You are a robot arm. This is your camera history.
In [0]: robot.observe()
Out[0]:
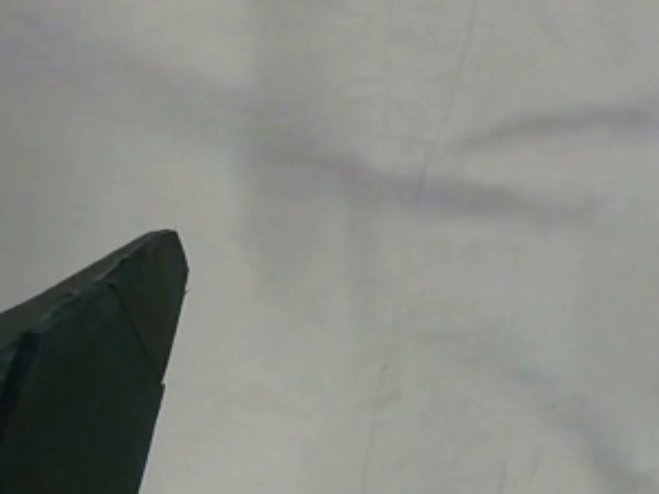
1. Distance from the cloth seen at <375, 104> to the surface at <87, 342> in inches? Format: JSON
{"value_in": 9.5}
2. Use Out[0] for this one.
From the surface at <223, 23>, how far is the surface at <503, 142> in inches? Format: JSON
{"value_in": 4.9}
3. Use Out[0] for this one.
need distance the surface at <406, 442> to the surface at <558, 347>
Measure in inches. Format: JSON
{"value_in": 3.1}
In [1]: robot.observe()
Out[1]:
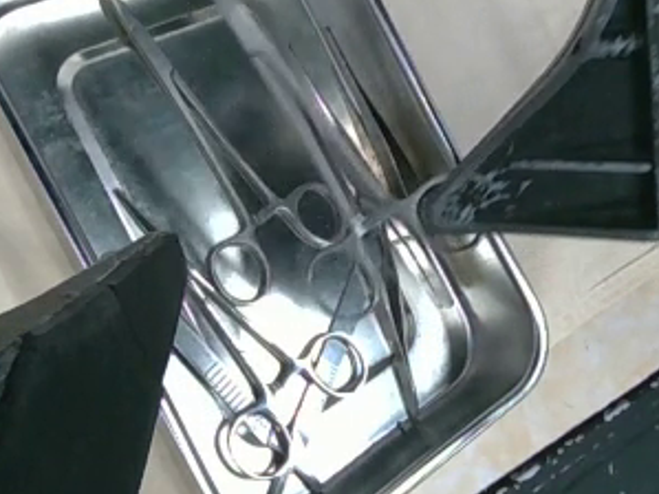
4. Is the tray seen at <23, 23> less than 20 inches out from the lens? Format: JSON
{"value": true}
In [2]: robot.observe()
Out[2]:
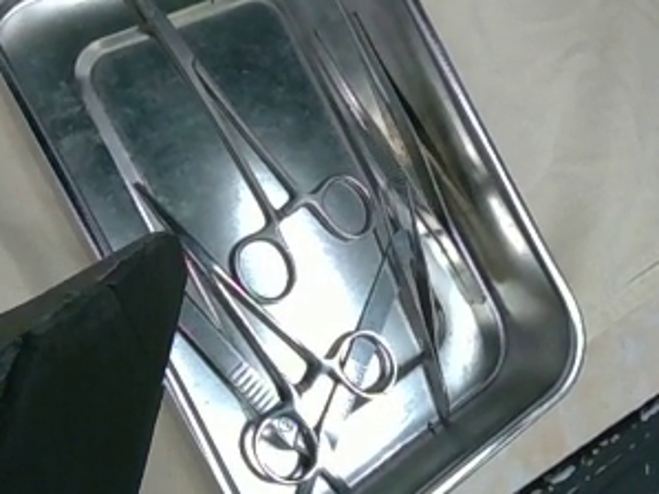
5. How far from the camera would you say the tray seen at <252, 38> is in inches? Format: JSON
{"value_in": 14.1}
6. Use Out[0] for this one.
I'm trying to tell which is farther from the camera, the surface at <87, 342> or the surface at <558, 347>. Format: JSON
{"value": "surface at <558, 347>"}
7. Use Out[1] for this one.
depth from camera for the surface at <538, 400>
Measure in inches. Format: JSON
{"value_in": 16.5}
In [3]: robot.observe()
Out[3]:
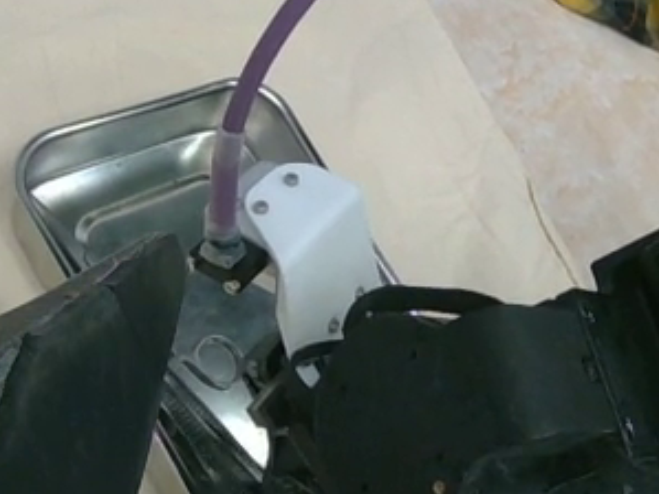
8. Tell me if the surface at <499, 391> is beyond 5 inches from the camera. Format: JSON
{"value": true}
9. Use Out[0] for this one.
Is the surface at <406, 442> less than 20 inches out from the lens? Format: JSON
{"value": true}
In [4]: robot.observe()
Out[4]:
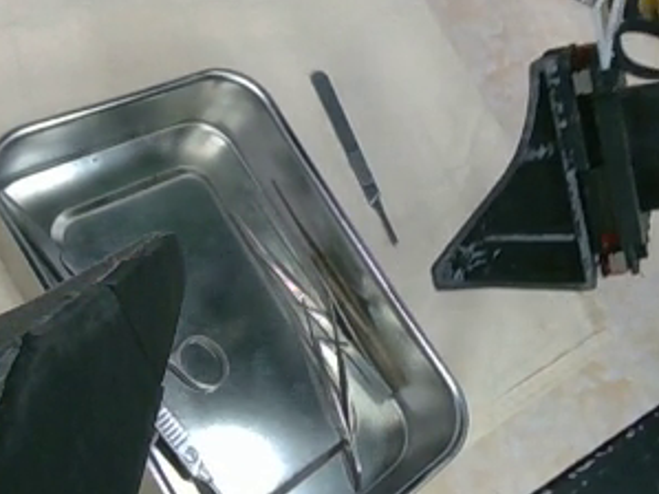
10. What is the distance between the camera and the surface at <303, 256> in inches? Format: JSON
{"value_in": 19.5}
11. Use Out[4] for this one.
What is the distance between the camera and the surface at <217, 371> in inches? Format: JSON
{"value_in": 17.6}
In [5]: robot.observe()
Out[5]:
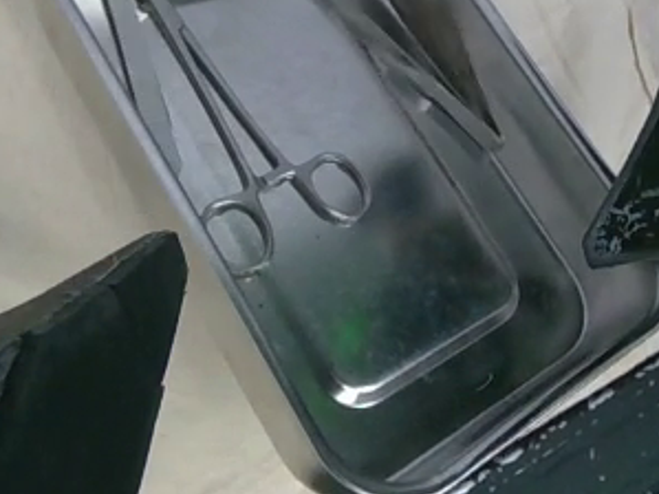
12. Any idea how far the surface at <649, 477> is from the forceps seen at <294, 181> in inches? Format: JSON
{"value_in": 10.2}
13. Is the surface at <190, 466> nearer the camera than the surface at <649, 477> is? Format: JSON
{"value": true}
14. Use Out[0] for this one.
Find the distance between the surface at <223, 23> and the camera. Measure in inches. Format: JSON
{"value_in": 12.7}
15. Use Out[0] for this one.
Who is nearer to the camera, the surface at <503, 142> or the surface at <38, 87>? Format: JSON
{"value": "surface at <38, 87>"}
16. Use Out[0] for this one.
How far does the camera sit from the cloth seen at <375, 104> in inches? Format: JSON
{"value_in": 13.4}
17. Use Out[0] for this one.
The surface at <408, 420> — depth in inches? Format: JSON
{"value_in": 13.8}
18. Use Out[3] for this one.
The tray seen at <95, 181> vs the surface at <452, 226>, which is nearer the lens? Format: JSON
{"value": "tray seen at <95, 181>"}
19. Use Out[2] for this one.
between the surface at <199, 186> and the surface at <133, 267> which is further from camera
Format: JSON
{"value": "surface at <199, 186>"}
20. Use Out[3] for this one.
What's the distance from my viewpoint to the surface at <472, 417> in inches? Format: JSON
{"value_in": 8.4}
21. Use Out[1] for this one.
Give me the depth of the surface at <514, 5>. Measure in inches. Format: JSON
{"value_in": 17.6}
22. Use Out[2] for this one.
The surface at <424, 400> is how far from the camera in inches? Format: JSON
{"value_in": 14.5}
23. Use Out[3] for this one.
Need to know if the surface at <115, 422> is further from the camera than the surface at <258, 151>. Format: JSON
{"value": false}
